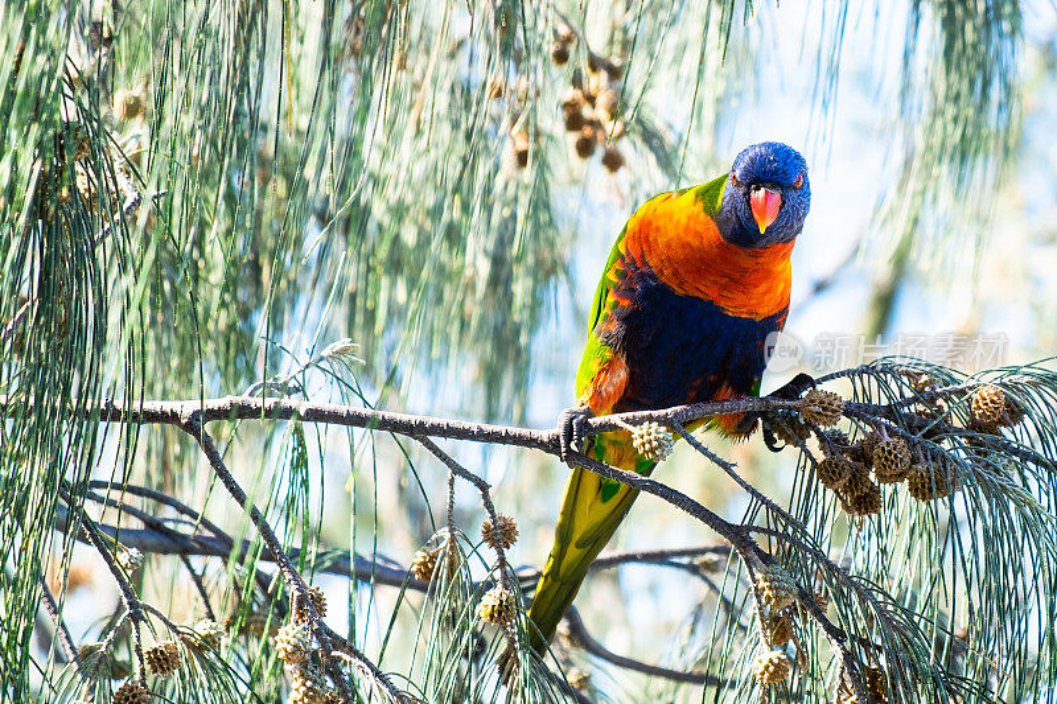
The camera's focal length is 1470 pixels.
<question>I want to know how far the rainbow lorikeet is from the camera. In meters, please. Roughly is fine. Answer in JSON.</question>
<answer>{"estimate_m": 0.64}</answer>
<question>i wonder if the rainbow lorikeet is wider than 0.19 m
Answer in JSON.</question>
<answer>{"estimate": false}</answer>
